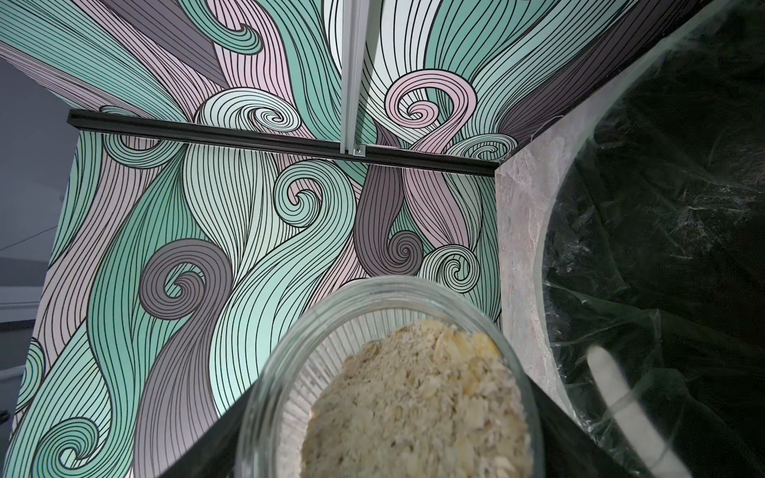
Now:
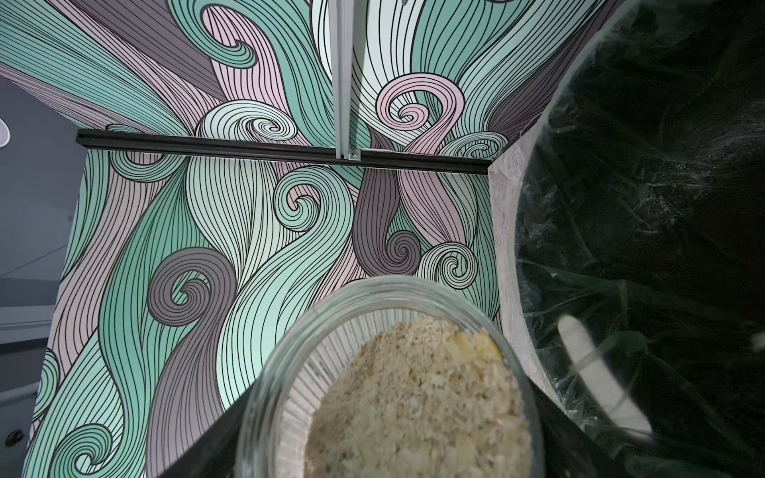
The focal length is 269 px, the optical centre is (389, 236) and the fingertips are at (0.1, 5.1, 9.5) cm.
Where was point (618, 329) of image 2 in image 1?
[653, 365]
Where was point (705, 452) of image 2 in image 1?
out of view
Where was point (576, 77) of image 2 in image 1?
[633, 88]
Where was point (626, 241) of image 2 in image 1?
[659, 267]
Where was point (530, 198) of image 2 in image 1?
[564, 218]
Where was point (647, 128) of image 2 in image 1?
[697, 149]
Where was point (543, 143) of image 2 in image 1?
[584, 159]
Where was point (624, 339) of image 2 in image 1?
[661, 379]
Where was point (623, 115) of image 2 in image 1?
[674, 133]
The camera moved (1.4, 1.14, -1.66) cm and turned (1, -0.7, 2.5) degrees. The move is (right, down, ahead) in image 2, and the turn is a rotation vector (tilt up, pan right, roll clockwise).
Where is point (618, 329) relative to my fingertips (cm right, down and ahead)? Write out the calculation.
Same point in image 1: (653, 365)
Lens distortion: small
Without the rotation = (653, 365) rotated by (-1, 0.7, -2.5) degrees = (667, 360)
Disparity in x = 667 - 618 = 49 px
Pixels from centre = 667 - 389 = 278 px
Depth = (focal length * move right - pixels from centre * move ahead) / disparity = (269 * 1.4 - 278 * (-1.66)) / 49 = (376.6 - (-461.48)) / 49 = 838.08 / 49 = 17.1 cm
Right of the camera: about 14.6 cm
Down from the camera: about 5.6 cm
Offset = (right, down, depth) - fingertips = (14.6, 5.6, 17.1) - (0.1, 5.1, 9.5) = (14.5, 0.5, 7.6) cm
Is that point where the fingertips would close? no
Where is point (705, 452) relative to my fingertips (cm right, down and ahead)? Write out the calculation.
Same point in image 1: out of view, so can't triangulate
Depth by eye: about 11.6 cm
Right of the camera: about 13.7 cm
Down from the camera: about 8.8 cm
Offset = (right, down, depth) - fingertips = (13.7, 8.8, 11.6) - (0.1, 5.1, 9.5) = (13.6, 3.7, 2.1) cm
Is that point where the fingertips would close? no
